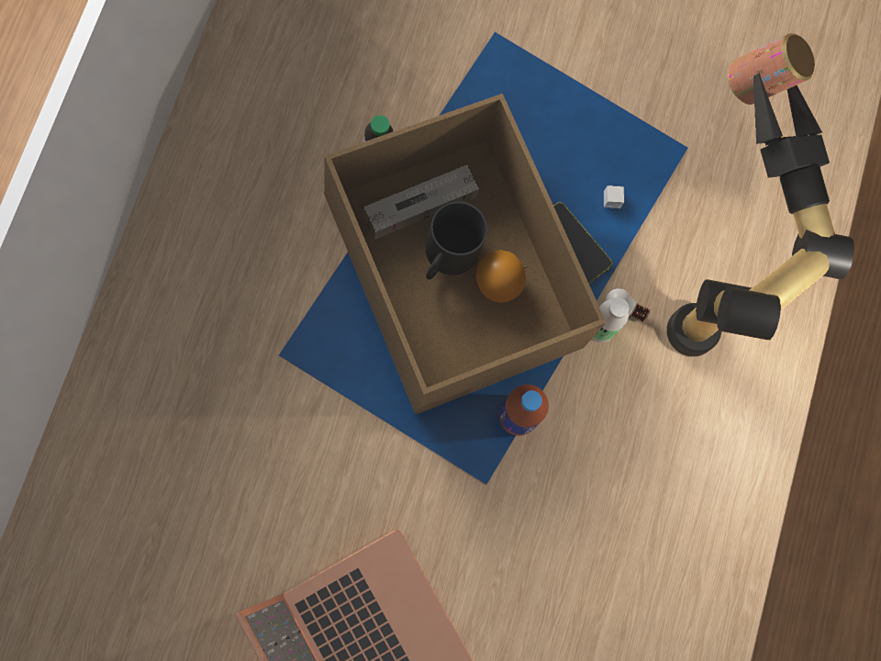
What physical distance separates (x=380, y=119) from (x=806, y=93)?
78.0 centimetres

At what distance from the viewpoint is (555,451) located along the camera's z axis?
1.996 m

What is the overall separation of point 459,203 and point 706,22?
0.616m

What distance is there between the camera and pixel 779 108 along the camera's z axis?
218.2 centimetres

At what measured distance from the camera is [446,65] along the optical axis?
214.2 cm

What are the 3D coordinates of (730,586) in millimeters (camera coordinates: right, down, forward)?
(462, 406, 1970)

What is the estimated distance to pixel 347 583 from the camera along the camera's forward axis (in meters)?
1.903

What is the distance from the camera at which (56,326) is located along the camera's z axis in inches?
71.49

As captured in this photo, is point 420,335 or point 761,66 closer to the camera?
point 761,66

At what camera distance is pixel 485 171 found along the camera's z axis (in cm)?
209.6

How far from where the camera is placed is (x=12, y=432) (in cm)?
176.9

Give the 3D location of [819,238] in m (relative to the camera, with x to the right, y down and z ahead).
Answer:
(0.557, -0.136, 1.823)

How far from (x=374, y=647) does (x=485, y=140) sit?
85.5 centimetres

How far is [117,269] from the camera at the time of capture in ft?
6.567

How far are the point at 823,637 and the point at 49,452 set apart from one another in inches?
69.52

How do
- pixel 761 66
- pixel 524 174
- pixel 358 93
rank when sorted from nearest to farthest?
pixel 761 66
pixel 524 174
pixel 358 93
